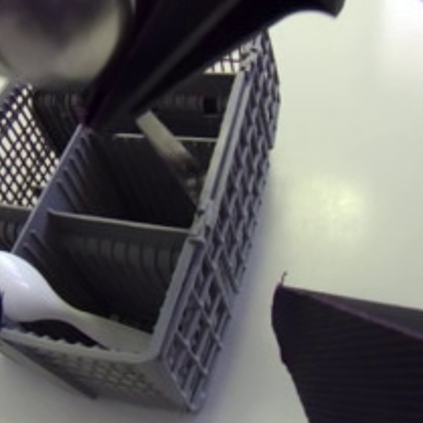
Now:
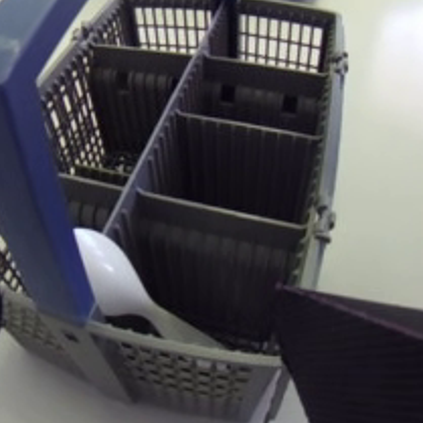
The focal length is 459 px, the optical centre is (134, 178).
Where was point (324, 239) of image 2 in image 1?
[197, 243]
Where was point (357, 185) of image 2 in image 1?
[315, 169]
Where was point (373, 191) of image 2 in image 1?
[332, 173]
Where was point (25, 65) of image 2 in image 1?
out of view
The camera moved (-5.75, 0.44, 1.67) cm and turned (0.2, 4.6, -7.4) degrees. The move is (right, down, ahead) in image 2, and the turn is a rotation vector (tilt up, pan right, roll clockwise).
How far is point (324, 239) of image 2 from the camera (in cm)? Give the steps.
Same point in image 1: (197, 243)
Lens distortion: too large to triangulate
Estimated depth: about 14.9 cm
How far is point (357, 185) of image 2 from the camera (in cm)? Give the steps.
Same point in image 1: (315, 169)
Lens distortion: too large to triangulate
Estimated depth: about 30.8 cm
